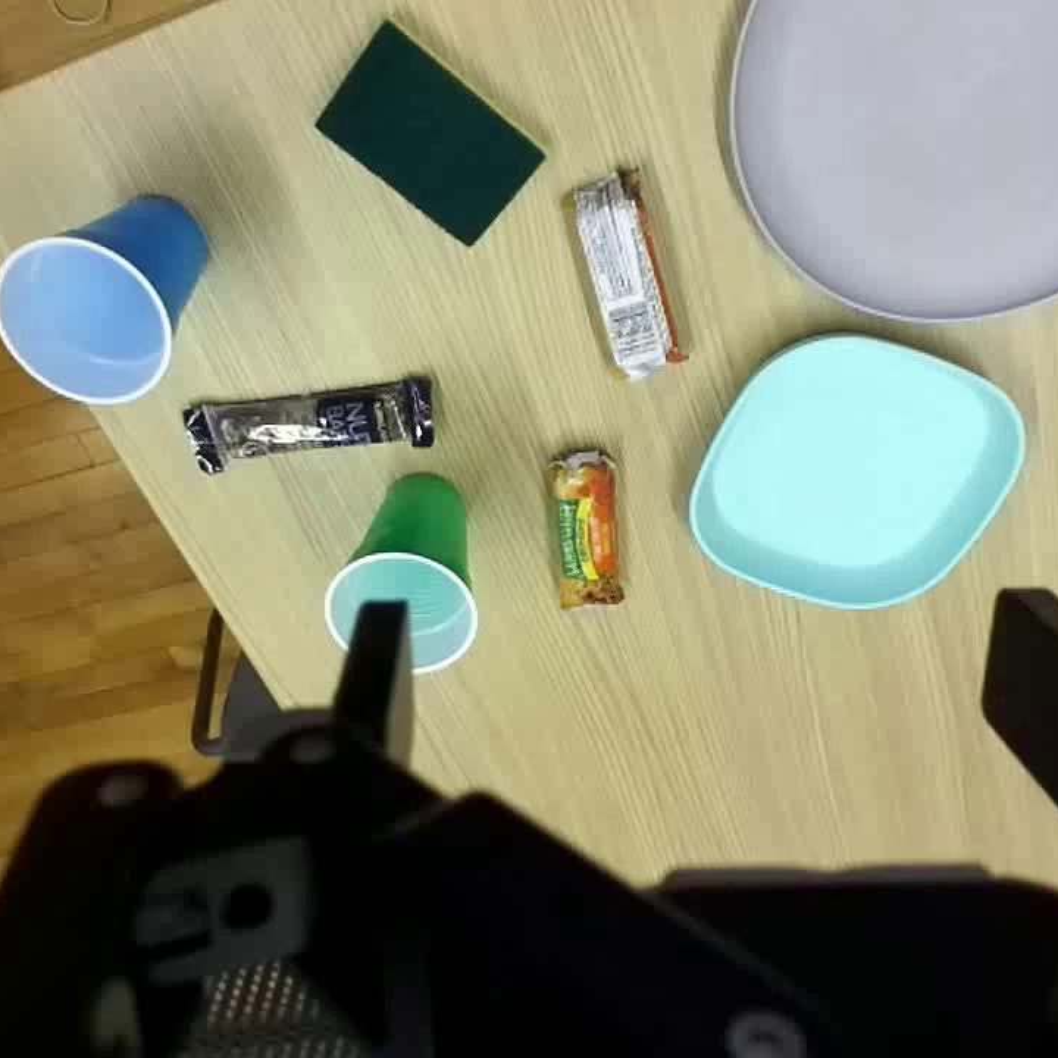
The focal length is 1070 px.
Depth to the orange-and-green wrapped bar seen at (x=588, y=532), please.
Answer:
28.1in
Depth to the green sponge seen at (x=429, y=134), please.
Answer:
23.2in
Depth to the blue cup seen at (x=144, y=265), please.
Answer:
21.8in
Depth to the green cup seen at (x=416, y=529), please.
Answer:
25.8in
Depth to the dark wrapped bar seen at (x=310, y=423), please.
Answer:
27.1in
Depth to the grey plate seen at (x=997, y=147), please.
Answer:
23.0in
